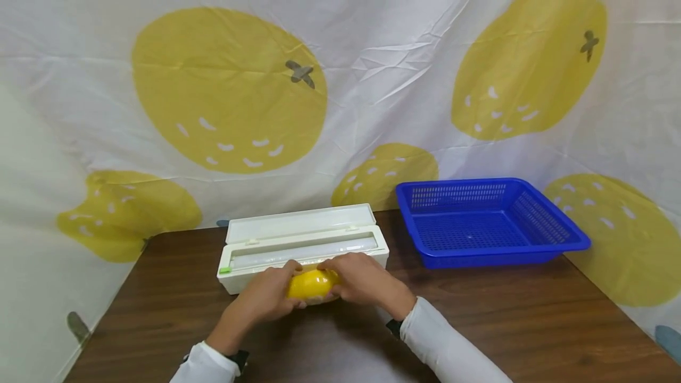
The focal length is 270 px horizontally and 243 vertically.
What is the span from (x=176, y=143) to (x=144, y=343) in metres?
0.407

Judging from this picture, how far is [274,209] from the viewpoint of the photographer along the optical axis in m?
0.712

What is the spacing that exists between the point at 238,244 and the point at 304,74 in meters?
0.397

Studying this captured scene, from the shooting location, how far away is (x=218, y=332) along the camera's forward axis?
0.375 metres

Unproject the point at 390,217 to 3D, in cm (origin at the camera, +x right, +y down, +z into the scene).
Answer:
(13.0, 8.0, 78.2)

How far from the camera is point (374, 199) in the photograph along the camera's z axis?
2.449 ft

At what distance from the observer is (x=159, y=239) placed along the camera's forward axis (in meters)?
0.720

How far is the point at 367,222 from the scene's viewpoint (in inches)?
24.88

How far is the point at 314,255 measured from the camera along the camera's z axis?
0.562 metres

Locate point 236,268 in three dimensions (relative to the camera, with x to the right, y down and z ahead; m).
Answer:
(-0.215, 0.166, 0.541)

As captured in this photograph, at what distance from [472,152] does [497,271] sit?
319mm

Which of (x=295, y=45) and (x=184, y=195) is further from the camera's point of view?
(x=184, y=195)

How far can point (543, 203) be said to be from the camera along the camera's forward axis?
652mm

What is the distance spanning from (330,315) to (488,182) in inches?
21.71

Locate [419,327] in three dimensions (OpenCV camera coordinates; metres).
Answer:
(0.104, 0.209, 0.384)

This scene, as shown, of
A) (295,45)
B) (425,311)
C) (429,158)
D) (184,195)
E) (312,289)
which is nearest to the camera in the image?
(425,311)

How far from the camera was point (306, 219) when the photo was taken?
0.644m

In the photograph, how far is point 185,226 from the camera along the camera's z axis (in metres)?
0.718

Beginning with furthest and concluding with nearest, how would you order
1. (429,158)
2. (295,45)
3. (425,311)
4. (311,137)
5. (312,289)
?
1. (429,158)
2. (311,137)
3. (312,289)
4. (295,45)
5. (425,311)

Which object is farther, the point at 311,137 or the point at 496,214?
the point at 496,214

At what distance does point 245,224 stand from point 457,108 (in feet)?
1.860

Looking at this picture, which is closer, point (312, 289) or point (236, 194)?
point (312, 289)

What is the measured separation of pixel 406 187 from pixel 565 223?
13.79 inches
